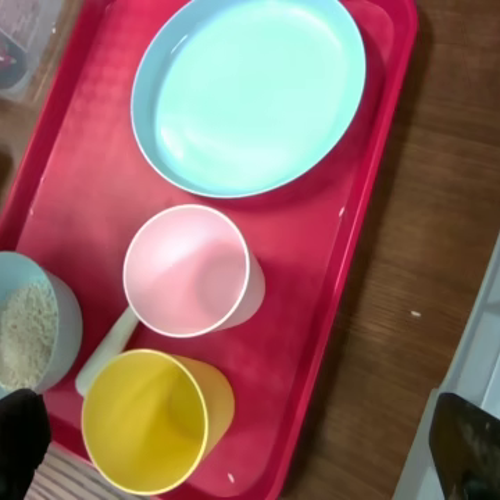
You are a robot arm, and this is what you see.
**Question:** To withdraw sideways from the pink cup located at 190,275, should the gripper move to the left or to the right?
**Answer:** right

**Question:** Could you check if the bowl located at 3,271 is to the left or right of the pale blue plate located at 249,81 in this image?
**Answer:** left

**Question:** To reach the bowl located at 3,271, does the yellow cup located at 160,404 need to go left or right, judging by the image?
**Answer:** left

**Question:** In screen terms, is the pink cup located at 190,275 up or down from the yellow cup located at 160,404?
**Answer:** up

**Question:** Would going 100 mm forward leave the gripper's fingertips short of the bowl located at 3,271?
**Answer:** yes

